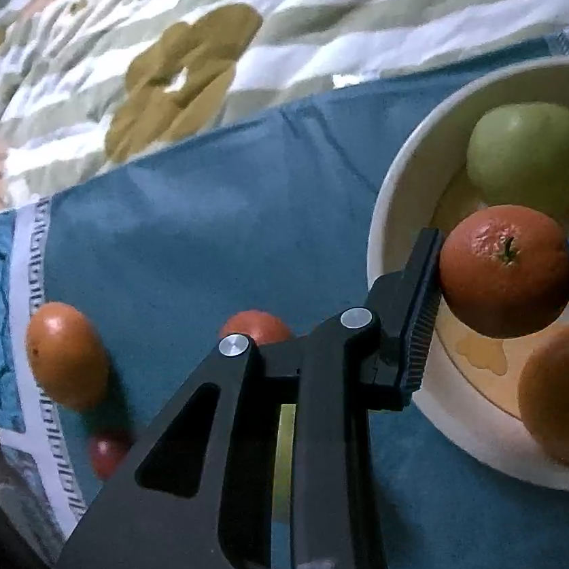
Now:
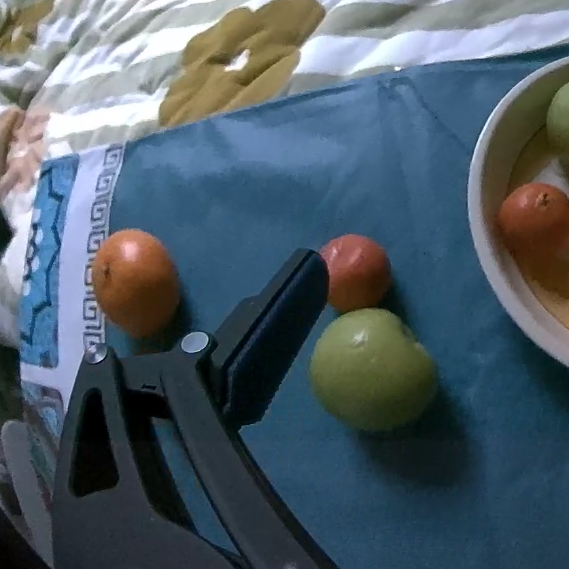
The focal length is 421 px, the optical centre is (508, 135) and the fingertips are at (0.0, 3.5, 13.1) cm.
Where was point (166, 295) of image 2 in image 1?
[95, 371]
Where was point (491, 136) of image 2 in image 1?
[397, 182]
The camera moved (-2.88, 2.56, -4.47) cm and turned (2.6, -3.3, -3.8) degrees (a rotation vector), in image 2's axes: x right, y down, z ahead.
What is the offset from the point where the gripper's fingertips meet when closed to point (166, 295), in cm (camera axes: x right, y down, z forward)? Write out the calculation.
In image 1: (95, 371)
Lens distortion: too large to triangulate
Depth ~ 15.5 cm
Right of the camera ~ -18.1 cm
Down from the camera ~ 8.6 cm
From the fingertips = (right, down, depth) - fingertips = (-18.1, 8.6, 15.5) - (0.0, 3.5, 13.1) = (-18.1, 5.1, 2.4) cm
Between the fingers? no
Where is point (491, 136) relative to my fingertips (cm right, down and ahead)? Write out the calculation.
In image 1: (397, 182)
Lens distortion: small
Without the rotation = (397, 182) rotated by (-2.6, 3.3, 3.8) degrees = (419, 194)
Disparity in x = 419 - 491 = -72 px
Pixels from centre = 419 - 508 = -89 px
Depth = (focal length * move right - pixels from centre * move ahead) / disparity = (421 * (-2.88) - (-89) * (-4.47)) / (-72) = (-1212.48 - 397.83) / (-72) = -1610.31 / (-72) = 22.4 cm
Right of the camera = (x - centre x) * depth / focal length = (491 - 508) * 22.4 / 421 = -0.9 cm
Down from the camera = (y - centre y) * depth / focal length = (136 - 135) * 22.4 / 421 = 0.1 cm
From the fingertips = (right, down, depth) - fingertips = (-0.9, 0.1, 22.4) - (0.0, 3.5, 13.1) = (-0.9, -3.4, 9.3) cm
Between the fingers? no
